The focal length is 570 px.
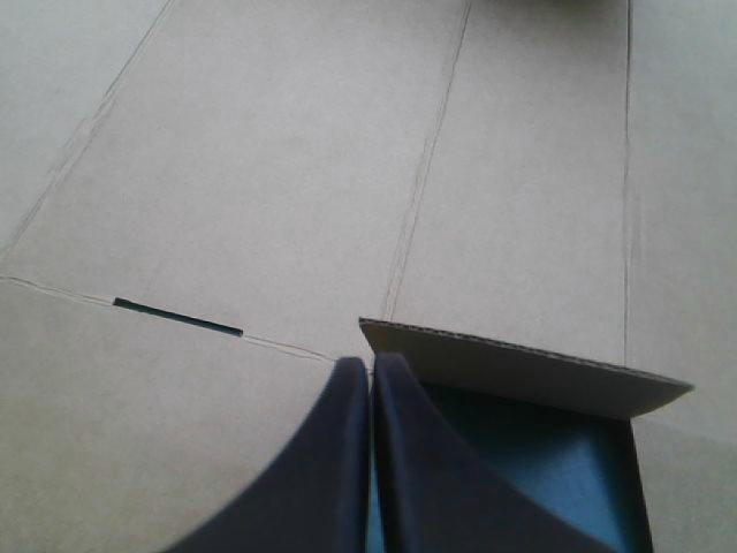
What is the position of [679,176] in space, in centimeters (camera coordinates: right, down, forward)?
(17.6, -4.0, 32.1)

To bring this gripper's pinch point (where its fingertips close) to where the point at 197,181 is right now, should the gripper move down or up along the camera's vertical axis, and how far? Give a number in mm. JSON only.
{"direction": "up", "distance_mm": 65}

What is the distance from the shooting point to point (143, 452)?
0.736 feet

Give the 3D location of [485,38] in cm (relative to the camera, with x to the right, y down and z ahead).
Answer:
(7.8, -13.5, 36.7)

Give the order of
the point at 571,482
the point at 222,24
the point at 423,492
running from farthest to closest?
the point at 222,24 → the point at 571,482 → the point at 423,492

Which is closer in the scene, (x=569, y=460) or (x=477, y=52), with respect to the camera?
(x=569, y=460)

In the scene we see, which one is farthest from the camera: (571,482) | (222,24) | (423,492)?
(222,24)

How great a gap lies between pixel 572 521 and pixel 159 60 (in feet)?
1.02

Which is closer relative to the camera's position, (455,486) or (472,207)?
(455,486)

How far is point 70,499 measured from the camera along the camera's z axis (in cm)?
21.4

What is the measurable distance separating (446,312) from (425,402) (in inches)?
6.77

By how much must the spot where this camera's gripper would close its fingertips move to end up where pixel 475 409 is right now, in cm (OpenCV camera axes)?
(4.5, 3.6, 11.7)

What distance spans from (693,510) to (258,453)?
17.3 centimetres

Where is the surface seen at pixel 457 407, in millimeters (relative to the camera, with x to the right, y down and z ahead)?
(39, 66, 237)

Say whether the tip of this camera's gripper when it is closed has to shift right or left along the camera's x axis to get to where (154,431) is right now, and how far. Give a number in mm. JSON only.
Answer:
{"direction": "left", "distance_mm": 85}

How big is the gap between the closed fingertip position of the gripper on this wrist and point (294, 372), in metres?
0.13

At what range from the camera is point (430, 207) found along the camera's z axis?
0.29 meters

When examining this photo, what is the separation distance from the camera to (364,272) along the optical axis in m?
0.27

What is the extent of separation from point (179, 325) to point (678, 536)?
0.718ft

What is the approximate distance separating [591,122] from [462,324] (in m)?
0.16

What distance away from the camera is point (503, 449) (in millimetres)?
230

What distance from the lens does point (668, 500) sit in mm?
228

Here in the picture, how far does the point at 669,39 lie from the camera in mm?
382

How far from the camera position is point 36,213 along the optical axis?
0.27 meters

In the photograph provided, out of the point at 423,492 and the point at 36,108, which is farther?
the point at 36,108

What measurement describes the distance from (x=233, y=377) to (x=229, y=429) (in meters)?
0.02

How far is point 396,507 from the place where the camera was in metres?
0.07
